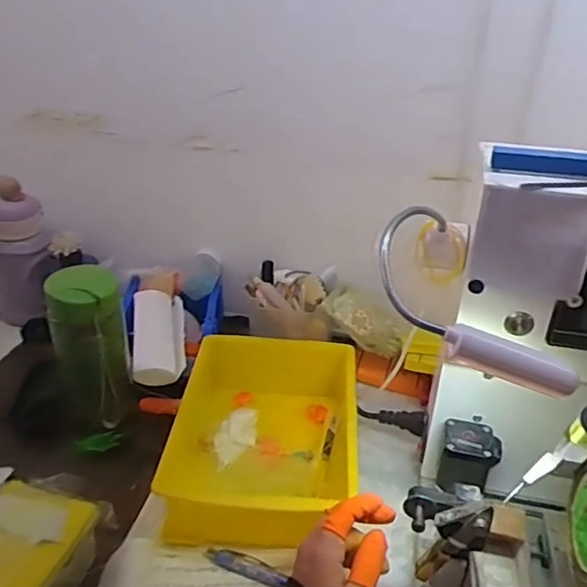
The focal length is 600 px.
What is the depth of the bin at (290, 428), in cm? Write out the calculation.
Edge pixels: (256, 337), (256, 547)
True span: about 22.4 cm
Span in pixels = 547 - 337 = 210 px
Depth = focal length * true span / span in pixels = 600 * 22.4 / 210 = 64.0 cm
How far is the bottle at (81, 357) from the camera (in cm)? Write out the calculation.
Edge pixels: (81, 264), (106, 430)
True span: about 17.4 cm
Span in pixels = sqrt((106 - 81)^2 + (430 - 264)^2) = 168 px
Depth = focal length * true span / span in pixels = 600 * 17.4 / 168 = 62.1 cm
